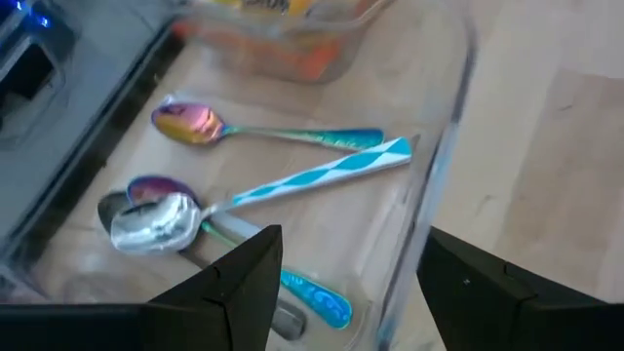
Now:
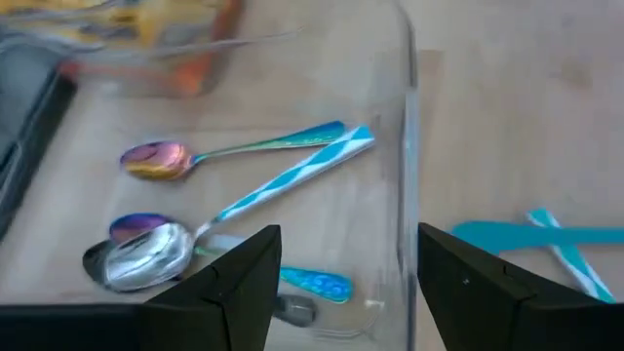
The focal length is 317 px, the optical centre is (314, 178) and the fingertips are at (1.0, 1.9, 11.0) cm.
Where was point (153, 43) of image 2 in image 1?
[300, 17]
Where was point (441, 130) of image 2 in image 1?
out of view
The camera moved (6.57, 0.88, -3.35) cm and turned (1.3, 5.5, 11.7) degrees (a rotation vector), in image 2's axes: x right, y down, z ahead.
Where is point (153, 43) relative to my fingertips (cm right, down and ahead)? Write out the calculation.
In image 1: (300, 17)
Lens distortion: small
With the camera's turn undone = (300, 17) rotated by (-1.3, -5.5, -11.7) degrees = (238, 33)
Disparity in x = 238 − 153 = 85 px
Pixels from centre = 238 − 314 = -76 px
Depth = (focal length × move right − pixels from centre × move ahead) ÷ disparity = (317 × 6.57 − (-76) × (-3.35)) ÷ 85 = (2082.69 − 254.6) ÷ 85 = 1828.09 ÷ 85 = 21.5 cm
Right of the camera ≈ -11.1 cm
Down from the camera ≈ -9.3 cm
From the fingertips = (right, down, depth) − fingertips = (-11.1, -9.3, 21.5) − (1.0, 1.9, 11.0) = (-12.1, -11.2, 10.5) cm
Would the fingertips close on that exact spot? no
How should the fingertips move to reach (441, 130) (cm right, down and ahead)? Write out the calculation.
In image 1: out of view, so can't triangulate
Estimated depth ≈ 21.9 cm
Right of the camera = (x − centre x) × depth ÷ focal length = (441 − 314) × 21.9 ÷ 317 = 8.8 cm
Down from the camera = (y − centre y) × depth ÷ focal length = (130 − 178) × 21.9 ÷ 317 = -3.3 cm
From the fingertips = (right, down, depth) − fingertips = (8.8, -3.3, 21.9) − (1.0, 1.9, 11.0) = (7.8, -5.2, 10.9) cm
Would the fingertips close on that exact spot? no
